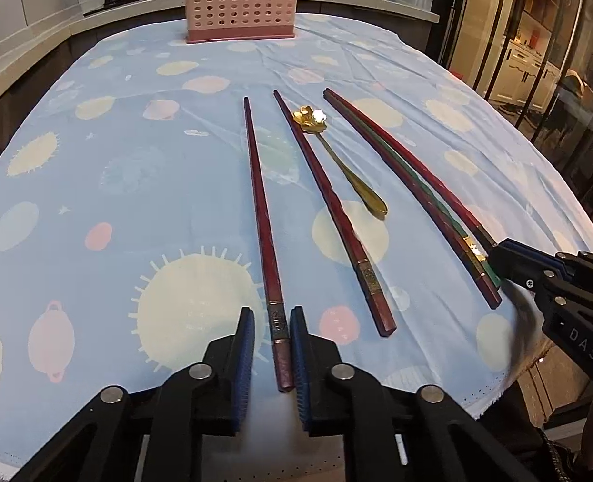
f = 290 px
the spot at (499, 191) or the spot at (483, 346) nearer to camera
It's the spot at (483, 346).

Estimate the camera's range to the dark chopstick near (261, 225).
It's 16.0 cm away.

Along the viewing direction, how far away is the spot at (338, 259)?
15.3 cm or so.

